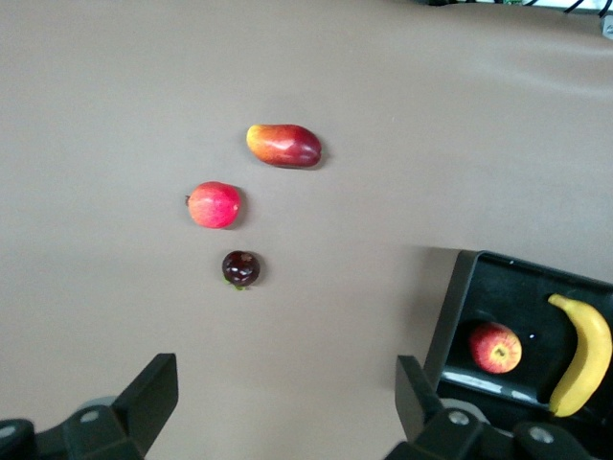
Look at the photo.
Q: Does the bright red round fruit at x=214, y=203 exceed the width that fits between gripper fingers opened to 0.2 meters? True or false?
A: False.
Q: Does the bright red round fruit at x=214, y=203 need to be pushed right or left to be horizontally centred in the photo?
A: Right.
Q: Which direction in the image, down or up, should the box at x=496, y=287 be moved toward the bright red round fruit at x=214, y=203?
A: Up.
